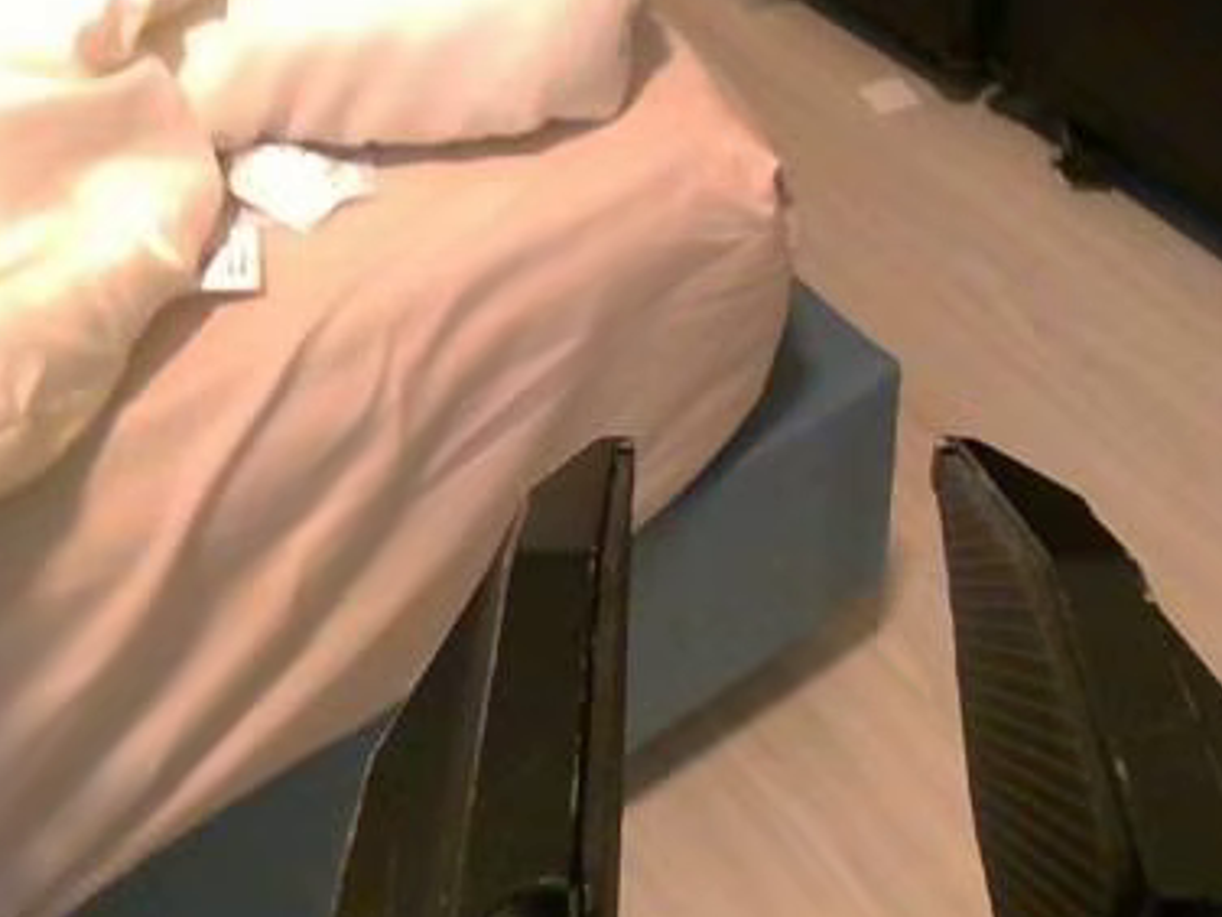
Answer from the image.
### How broad is the small white scrap at pixel (290, 183)?
4.4 centimeters

### I'd like the distance from the camera to the small white scrap at pixel (290, 183).
47.2 centimeters

